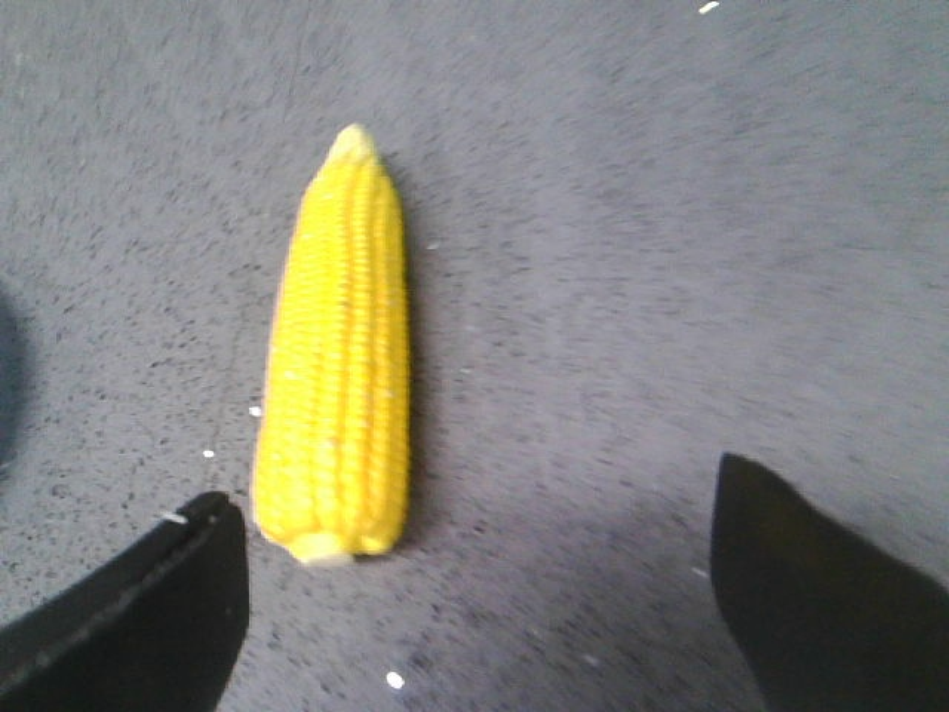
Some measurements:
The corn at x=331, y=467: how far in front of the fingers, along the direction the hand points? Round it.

About 4 in, forward only.

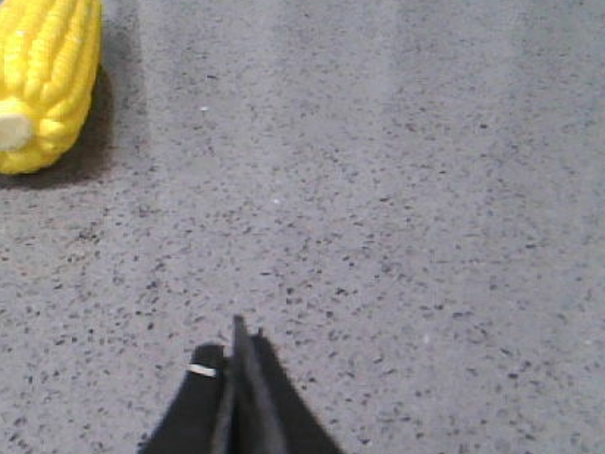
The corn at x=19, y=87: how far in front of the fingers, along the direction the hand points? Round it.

About 6 in, forward only.

